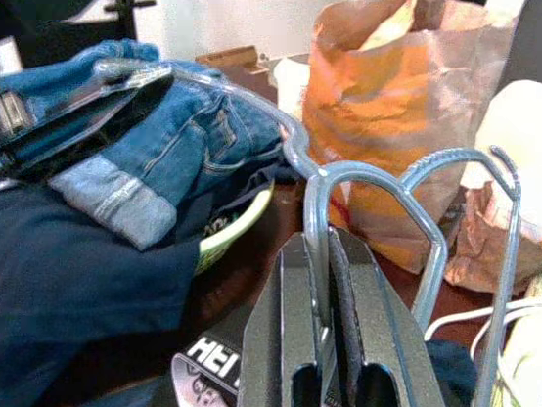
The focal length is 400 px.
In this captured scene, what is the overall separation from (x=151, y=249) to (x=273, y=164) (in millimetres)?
172

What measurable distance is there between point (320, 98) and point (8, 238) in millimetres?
302

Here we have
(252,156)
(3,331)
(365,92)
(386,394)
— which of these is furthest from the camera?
(252,156)

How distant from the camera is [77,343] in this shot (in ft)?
1.022

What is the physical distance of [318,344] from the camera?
2.71 inches

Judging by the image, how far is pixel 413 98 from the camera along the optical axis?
14.54 inches

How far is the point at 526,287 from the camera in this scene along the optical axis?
17.77 inches

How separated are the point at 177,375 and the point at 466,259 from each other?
34.8 centimetres

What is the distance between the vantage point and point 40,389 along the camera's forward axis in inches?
12.26

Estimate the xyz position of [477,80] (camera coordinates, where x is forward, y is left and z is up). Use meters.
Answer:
(0.405, -0.219, 0.130)

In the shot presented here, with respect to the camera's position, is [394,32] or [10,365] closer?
[10,365]

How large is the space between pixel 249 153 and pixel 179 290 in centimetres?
16.8

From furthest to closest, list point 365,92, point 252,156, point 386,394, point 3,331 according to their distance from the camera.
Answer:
point 252,156, point 365,92, point 3,331, point 386,394

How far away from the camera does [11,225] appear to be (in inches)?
13.04

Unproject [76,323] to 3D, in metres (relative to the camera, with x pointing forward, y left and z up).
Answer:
(0.311, 0.148, -0.091)

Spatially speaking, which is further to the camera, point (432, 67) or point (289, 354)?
point (432, 67)

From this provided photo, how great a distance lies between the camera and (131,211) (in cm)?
35.0

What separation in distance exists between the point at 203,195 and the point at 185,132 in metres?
0.070

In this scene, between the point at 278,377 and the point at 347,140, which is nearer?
the point at 278,377

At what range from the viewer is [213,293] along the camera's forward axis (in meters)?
0.421

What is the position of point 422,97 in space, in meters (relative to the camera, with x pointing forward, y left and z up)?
(0.371, -0.145, 0.102)

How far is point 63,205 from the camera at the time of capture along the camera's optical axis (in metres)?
0.351
